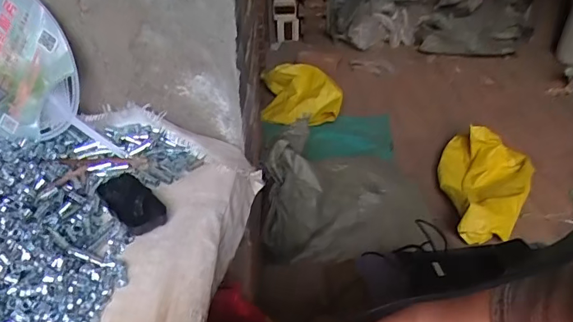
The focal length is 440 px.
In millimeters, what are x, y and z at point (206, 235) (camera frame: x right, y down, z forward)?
(-94, 88, 522)

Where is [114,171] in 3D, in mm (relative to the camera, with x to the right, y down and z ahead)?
(-243, 15, 626)

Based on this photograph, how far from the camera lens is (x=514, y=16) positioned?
7.829 ft

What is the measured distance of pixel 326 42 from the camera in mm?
2625

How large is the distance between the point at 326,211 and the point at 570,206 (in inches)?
35.53

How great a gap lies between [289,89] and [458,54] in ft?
3.193

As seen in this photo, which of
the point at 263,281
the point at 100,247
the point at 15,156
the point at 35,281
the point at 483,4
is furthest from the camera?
the point at 483,4

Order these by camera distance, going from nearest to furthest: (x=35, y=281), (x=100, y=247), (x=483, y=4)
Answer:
1. (x=35, y=281)
2. (x=100, y=247)
3. (x=483, y=4)

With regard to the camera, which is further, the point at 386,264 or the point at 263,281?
the point at 263,281

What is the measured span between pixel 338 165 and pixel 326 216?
0.229m

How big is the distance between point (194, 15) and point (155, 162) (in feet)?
0.680

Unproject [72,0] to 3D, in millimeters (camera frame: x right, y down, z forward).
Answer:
(-280, -209, 579)

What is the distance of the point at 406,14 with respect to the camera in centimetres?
239.5

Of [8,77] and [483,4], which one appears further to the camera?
[483,4]

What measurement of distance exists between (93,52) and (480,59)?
2.172 meters

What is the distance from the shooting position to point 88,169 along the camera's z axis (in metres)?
0.619

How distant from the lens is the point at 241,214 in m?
0.637

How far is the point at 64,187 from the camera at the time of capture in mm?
584

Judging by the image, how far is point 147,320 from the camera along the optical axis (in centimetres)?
43.7

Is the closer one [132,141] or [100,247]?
[100,247]

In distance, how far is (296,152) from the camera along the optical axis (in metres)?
1.295

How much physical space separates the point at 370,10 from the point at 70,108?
2160 millimetres

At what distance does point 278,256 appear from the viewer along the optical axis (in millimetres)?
1234
